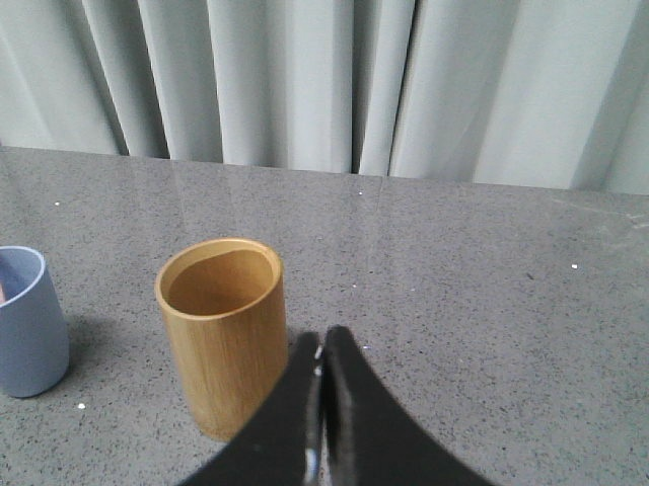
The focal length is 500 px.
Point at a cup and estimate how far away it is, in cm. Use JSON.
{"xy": [219, 291], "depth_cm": 37.3}
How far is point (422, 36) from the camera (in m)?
0.581
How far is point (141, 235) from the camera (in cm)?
58.1
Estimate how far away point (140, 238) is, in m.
0.575
